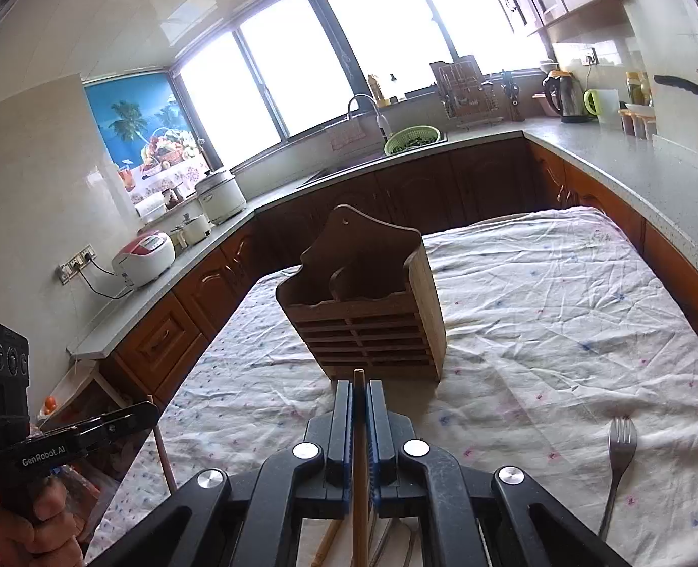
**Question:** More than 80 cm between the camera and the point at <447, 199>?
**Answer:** Yes

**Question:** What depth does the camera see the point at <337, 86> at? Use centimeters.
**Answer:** 184.3 cm

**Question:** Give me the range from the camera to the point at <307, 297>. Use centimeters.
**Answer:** 33.8 cm

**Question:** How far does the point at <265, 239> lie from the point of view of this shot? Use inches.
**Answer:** 67.8 in

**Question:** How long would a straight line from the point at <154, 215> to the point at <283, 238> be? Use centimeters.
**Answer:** 86.3 cm

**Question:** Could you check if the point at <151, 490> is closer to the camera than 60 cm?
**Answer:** Yes

